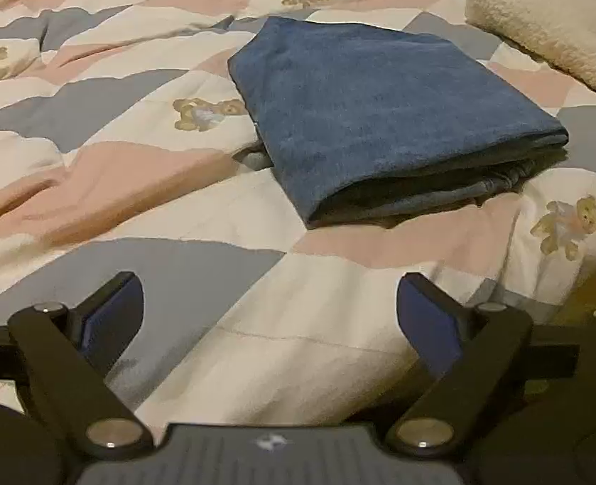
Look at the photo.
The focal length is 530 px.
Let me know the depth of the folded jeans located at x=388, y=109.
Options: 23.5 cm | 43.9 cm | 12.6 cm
43.9 cm

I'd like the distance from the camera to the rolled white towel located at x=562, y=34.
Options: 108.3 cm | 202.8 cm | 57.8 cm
57.8 cm

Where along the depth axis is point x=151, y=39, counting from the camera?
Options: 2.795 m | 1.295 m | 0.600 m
0.600 m

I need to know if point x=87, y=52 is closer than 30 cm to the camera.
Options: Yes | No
No

